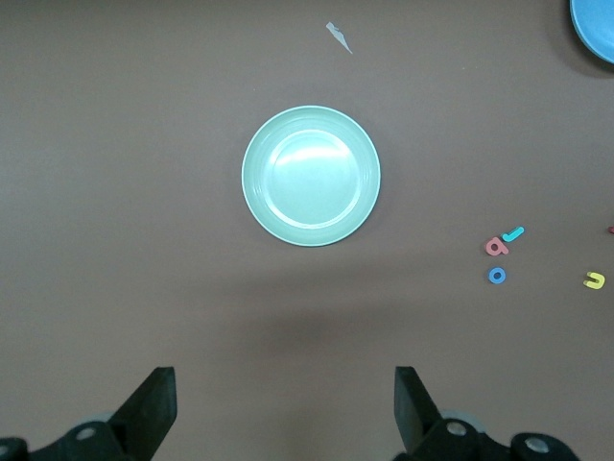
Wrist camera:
**Let me know the depth of pixel 17,306.**
58.9 cm

**How much distance separates the camera from pixel 151,167?**
55.6 cm

**Report the depth value at pixel 550,300.**
56.6 cm

**For this photo, is pixel 267,187 or pixel 127,421 closer to the camera?**
pixel 127,421

**Range to pixel 554,198?**
54.6 cm

**How far is pixel 215,14 from me, looking through this camera?**
52.6 cm

**distance pixel 215,14 and pixel 550,300**
65.3 cm

